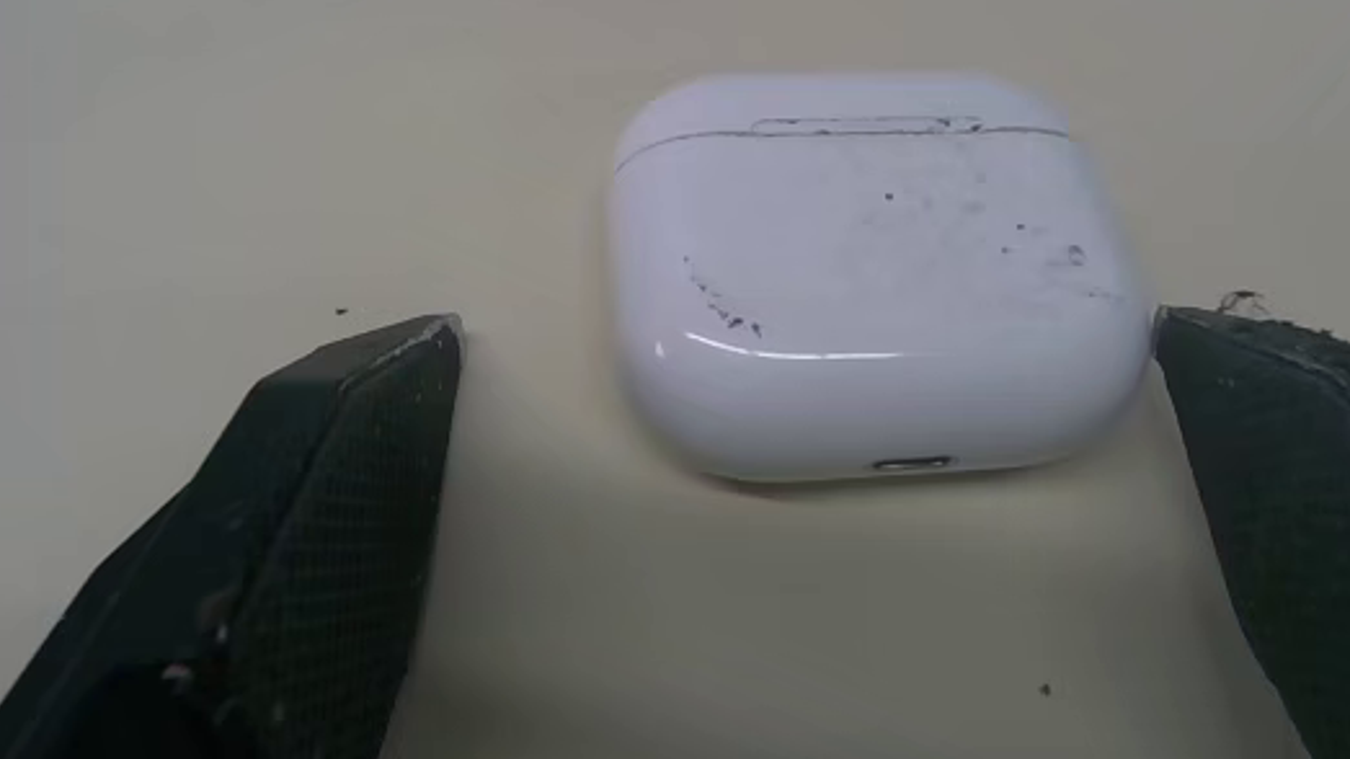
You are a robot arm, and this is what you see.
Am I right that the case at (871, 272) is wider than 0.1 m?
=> No.
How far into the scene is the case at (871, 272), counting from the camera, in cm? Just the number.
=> 9.3
